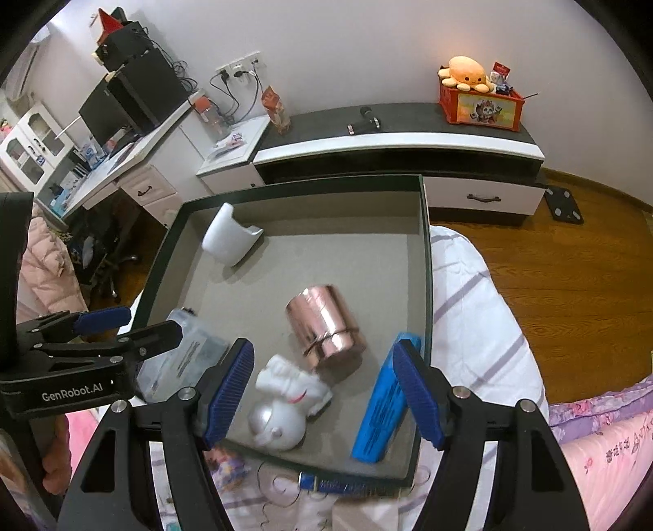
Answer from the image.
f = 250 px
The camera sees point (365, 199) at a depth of 22.7 centimeters.
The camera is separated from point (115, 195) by 164.0 centimeters.
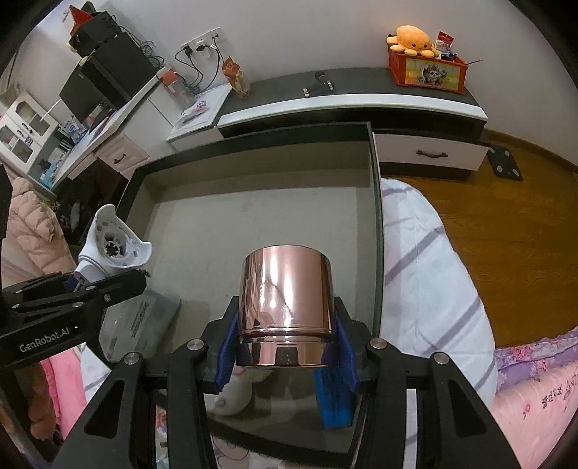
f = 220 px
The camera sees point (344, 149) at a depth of 17.3 centimeters.
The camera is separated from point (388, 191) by 18.5 centimeters.
